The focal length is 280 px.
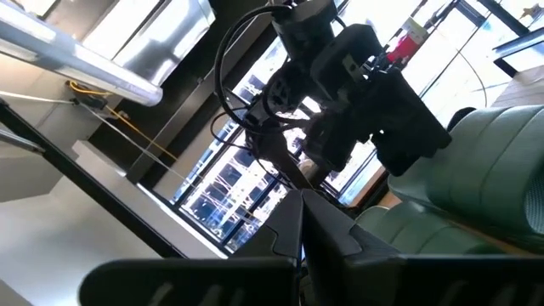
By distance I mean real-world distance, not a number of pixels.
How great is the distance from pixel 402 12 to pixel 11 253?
4607mm

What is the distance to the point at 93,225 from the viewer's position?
298.9 centimetres

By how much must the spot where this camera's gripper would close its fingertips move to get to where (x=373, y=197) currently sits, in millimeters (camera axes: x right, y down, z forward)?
(273, 112, 708)

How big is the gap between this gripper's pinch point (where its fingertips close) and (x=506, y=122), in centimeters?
20.0

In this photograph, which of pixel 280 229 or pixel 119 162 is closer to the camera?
pixel 280 229

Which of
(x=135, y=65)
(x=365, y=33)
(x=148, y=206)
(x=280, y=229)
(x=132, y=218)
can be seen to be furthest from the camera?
(x=148, y=206)

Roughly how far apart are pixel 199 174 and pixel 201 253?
96.5 cm

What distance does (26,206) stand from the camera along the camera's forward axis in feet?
9.199

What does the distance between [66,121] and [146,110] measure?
32.12 inches

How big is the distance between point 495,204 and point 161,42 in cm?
314.4

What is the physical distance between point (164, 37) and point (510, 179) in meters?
3.142

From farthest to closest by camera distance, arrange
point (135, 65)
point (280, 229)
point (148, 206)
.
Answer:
point (148, 206)
point (135, 65)
point (280, 229)

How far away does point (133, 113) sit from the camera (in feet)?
11.085

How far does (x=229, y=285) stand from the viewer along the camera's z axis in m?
0.036

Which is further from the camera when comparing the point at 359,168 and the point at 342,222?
the point at 359,168

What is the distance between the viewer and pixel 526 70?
351mm

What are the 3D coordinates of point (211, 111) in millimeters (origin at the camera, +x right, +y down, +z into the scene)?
(-842, -529, 3495)

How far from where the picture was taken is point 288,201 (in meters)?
0.090

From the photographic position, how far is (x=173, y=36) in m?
2.882

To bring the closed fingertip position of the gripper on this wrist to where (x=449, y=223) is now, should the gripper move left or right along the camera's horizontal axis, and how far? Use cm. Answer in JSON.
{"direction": "right", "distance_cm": 11.4}

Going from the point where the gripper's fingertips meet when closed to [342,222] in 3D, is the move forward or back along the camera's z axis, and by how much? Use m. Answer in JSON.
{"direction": "back", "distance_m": 0.033}

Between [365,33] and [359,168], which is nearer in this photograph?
[365,33]

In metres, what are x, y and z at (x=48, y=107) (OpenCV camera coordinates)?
(-2.240, -0.450, 2.672)

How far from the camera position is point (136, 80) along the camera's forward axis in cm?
237.0

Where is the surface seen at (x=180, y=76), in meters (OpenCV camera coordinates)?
(-1.187, -0.936, 3.362)

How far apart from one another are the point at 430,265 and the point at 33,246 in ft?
11.349

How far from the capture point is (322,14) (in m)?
0.322
